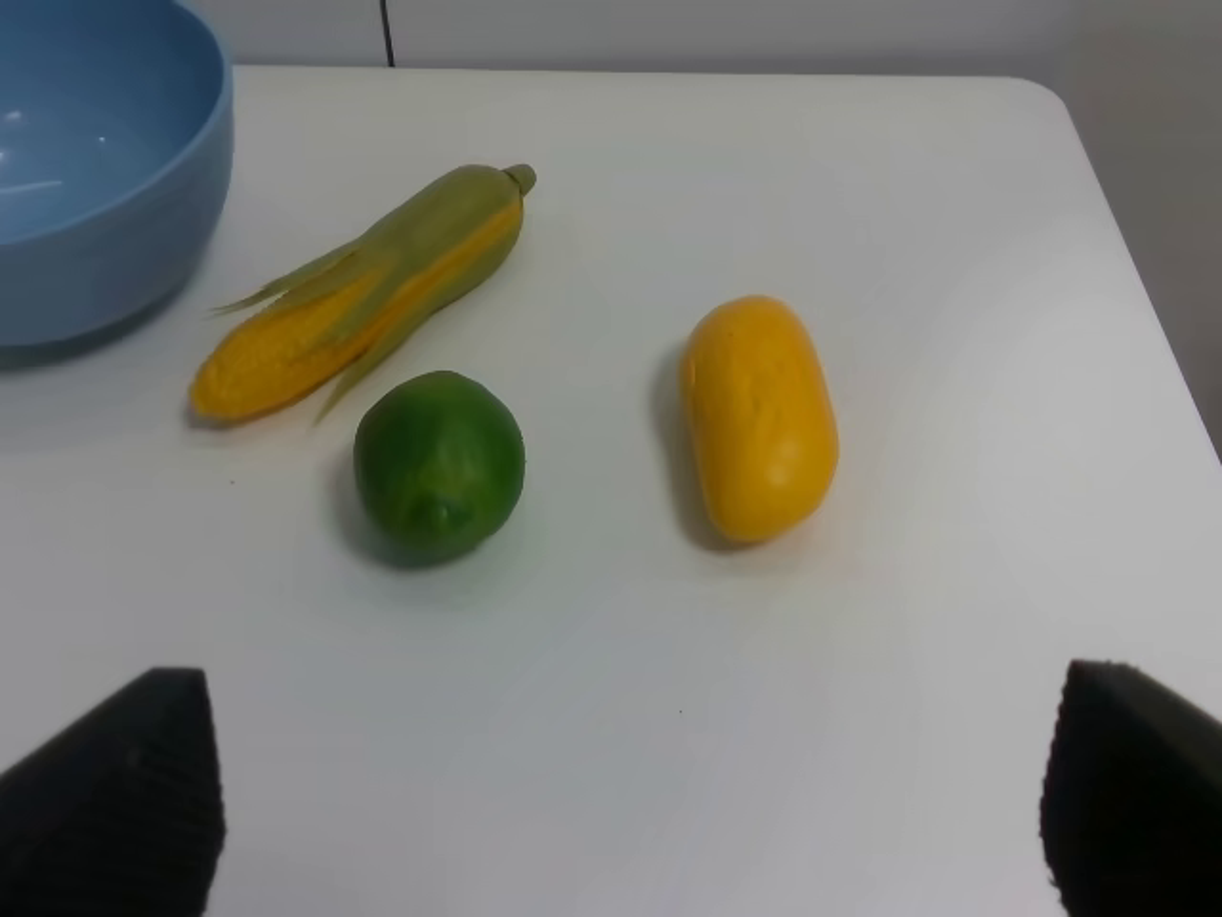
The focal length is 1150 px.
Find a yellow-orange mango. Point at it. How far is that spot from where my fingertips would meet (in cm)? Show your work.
Where the fingertips would meet: at (651, 761), depth ≈ 12.0 cm
Yellow-orange mango: at (760, 419), depth ≈ 44.1 cm
Forward = object depth - fingertip depth = 44.1 - 12.0 = 32.1 cm
Right of the fingertips ≈ 5.4 cm
Down from the fingertips ≈ -4.8 cm
Total distance = √(forward² + right² + down²) = √(32.1² + 5.4² + (-4.8)²) = 32.9 cm
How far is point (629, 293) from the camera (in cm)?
55.2
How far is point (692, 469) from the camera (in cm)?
48.3
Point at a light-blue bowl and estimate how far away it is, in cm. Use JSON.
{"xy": [88, 170], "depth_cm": 57.0}
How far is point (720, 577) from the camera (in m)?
0.449
